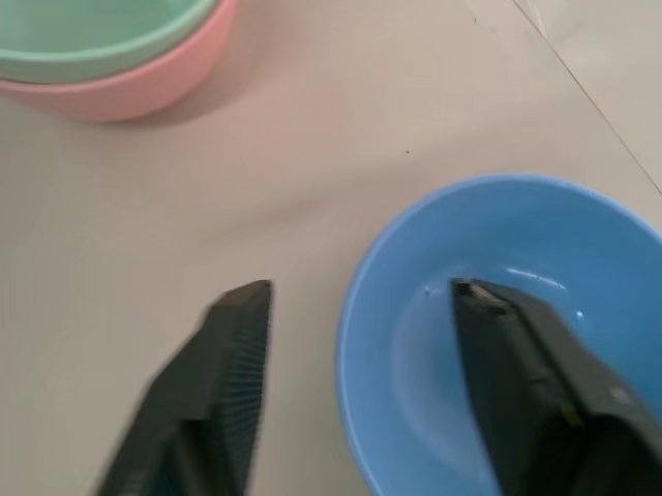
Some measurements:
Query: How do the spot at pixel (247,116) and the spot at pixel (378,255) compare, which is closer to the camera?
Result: spot at pixel (378,255)
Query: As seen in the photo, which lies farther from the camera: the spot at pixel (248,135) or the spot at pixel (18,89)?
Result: spot at pixel (248,135)
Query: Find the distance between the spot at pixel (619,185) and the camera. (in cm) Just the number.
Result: 22.0
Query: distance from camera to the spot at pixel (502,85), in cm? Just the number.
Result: 22.9
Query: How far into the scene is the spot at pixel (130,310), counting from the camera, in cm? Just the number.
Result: 18.3
